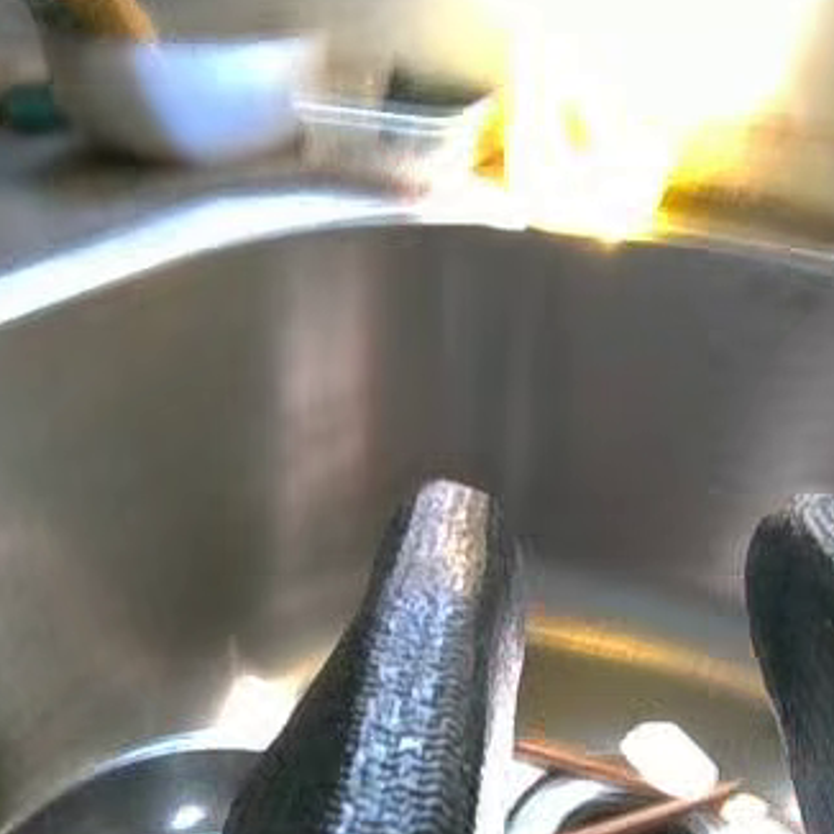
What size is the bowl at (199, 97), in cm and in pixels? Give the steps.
Physical span ≈ 11.2 cm
Opposite edges: (56, 95), (296, 100)
Span in the image = √((296 - 56)² + (100 - 95)²) = 240 px
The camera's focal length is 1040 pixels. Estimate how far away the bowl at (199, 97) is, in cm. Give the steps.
Depth = focal length × physical span / span in the image = 1040 × 11.2 / 240 = 48.5 cm
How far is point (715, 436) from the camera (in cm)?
46.6
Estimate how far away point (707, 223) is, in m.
0.455
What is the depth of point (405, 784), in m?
0.061
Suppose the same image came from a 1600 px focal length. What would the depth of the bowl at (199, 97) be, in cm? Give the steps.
Depth = focal length × physical span / span in the image = 1600 × 11.2 / 240 = 74.7 cm
